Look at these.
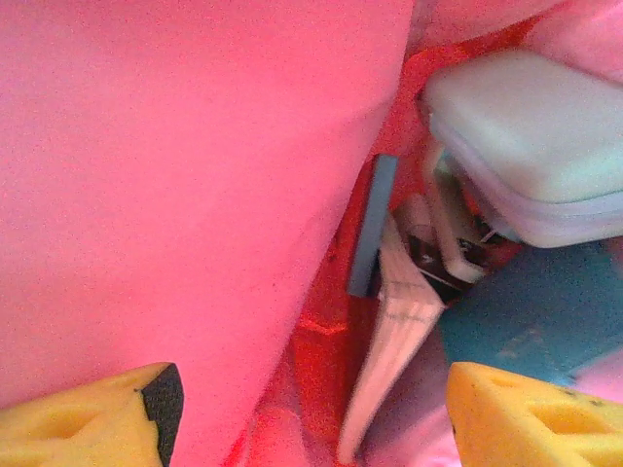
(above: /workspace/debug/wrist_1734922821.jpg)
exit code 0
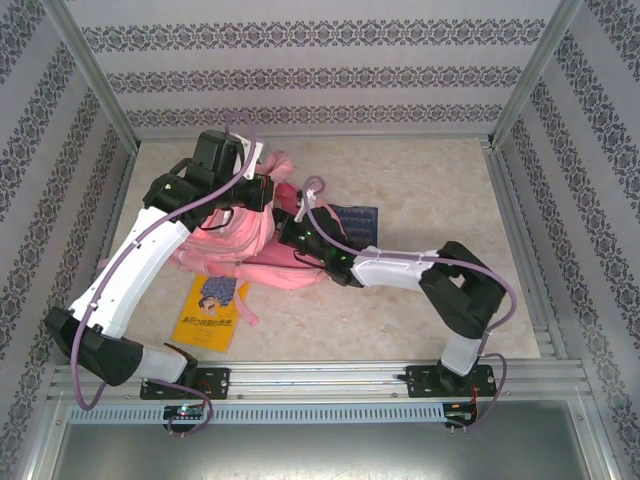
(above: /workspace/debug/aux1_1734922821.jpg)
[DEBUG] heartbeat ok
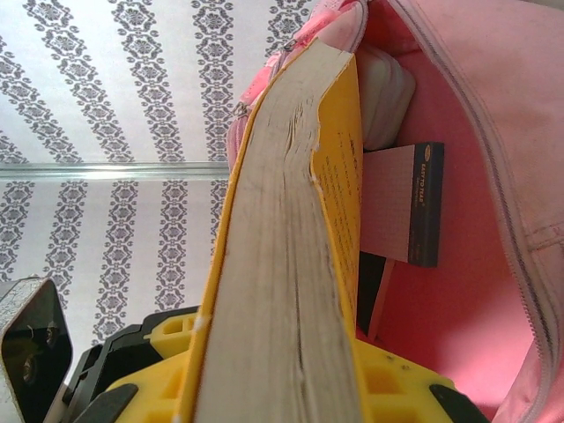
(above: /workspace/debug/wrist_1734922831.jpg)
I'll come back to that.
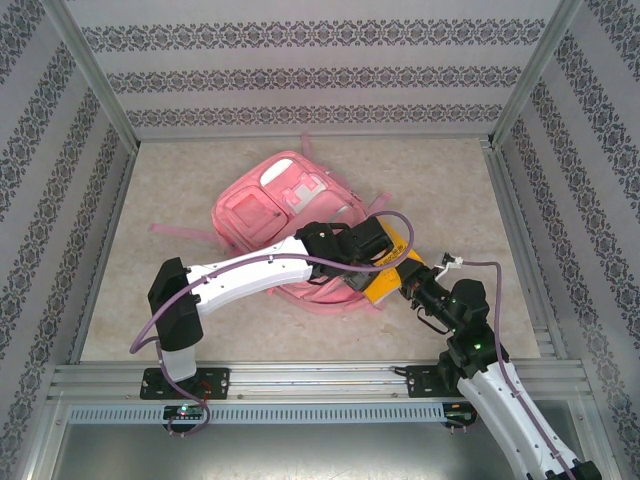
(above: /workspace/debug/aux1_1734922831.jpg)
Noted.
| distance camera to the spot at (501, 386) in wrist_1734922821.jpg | 3.0 inches |
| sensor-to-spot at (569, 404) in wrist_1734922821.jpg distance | 2.7 inches |
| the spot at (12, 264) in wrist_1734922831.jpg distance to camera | 32.8 inches |
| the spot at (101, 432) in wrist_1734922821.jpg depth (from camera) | 2.4 inches |
